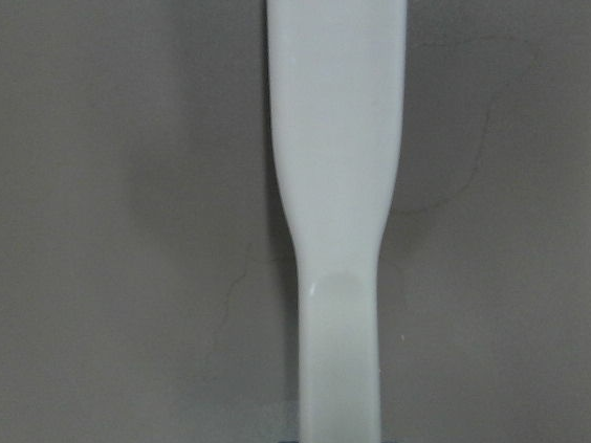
Quick one: depth of the spot at pixel <588, 353>?

The spot at pixel <588, 353> sits about 22.2 centimetres away.

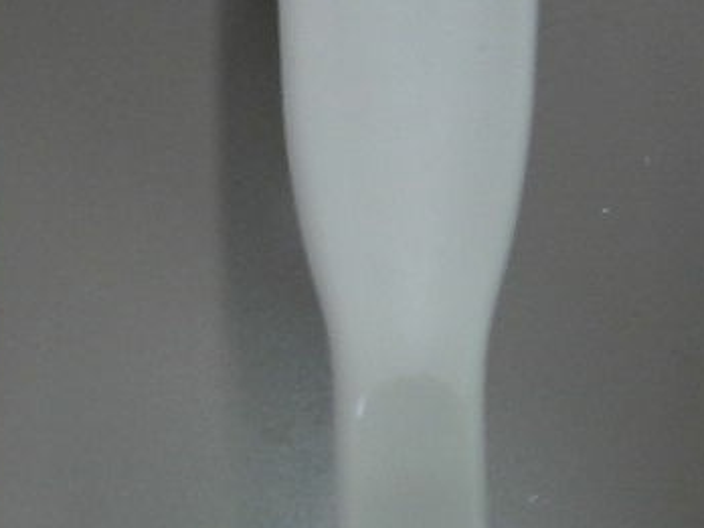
Quick one: depth of the spot at pixel <209, 442>?

The spot at pixel <209, 442> sits about 31.5 centimetres away.

